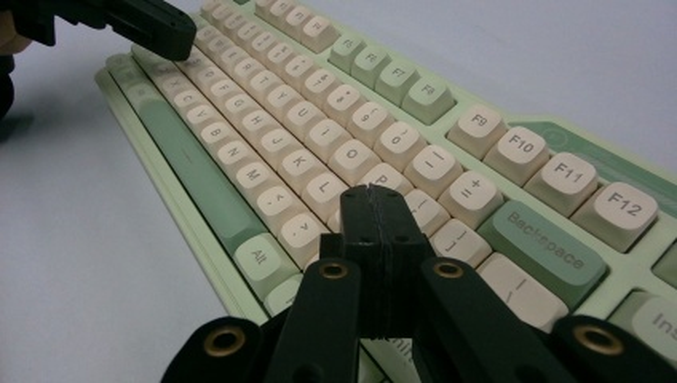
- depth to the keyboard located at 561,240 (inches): 4
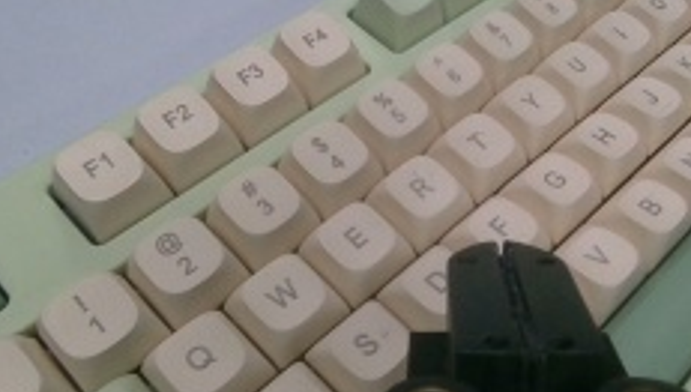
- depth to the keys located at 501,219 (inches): 5
